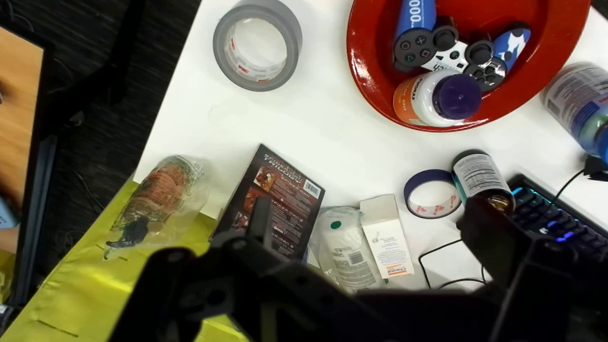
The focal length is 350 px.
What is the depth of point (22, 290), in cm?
197.9
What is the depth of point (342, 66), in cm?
46.4
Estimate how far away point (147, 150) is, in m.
0.582
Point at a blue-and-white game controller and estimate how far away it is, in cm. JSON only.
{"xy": [448, 56], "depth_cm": 39.5}
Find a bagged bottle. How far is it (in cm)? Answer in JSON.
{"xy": [161, 194], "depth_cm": 51.3}
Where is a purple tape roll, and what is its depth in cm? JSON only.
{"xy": [430, 175], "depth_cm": 55.0}
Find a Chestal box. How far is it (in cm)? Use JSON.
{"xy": [385, 240], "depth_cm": 56.8}
